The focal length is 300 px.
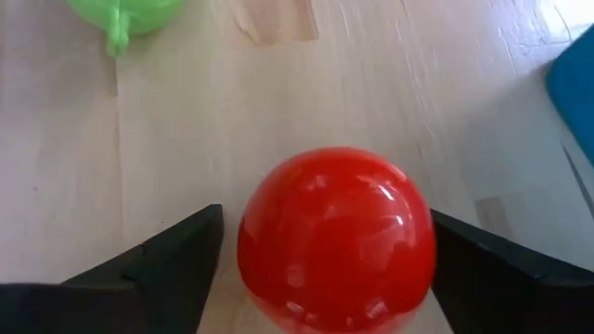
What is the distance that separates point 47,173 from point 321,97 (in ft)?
0.358

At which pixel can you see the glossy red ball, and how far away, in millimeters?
[336,236], 67 millimeters

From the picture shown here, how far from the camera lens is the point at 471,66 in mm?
129

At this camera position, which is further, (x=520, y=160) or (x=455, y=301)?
(x=520, y=160)

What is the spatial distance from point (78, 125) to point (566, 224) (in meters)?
0.191

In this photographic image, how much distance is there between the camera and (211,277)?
0.093 m

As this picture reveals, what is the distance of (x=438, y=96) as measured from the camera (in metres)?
0.125

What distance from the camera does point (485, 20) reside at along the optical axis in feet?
0.442

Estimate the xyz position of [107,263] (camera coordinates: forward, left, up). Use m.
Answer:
(0.062, 0.039, -0.020)

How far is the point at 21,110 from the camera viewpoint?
0.119m

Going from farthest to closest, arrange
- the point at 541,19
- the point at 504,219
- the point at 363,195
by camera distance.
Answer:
the point at 541,19 > the point at 504,219 > the point at 363,195

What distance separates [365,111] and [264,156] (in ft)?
0.145

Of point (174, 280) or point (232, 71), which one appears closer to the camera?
point (174, 280)

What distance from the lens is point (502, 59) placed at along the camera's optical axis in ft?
0.426

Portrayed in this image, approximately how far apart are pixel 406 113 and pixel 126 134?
0.366 ft

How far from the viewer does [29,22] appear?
0.129 m

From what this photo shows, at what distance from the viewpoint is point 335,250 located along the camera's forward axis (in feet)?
0.218

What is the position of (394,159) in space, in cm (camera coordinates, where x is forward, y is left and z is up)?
(11.8, -3.9, 0.3)
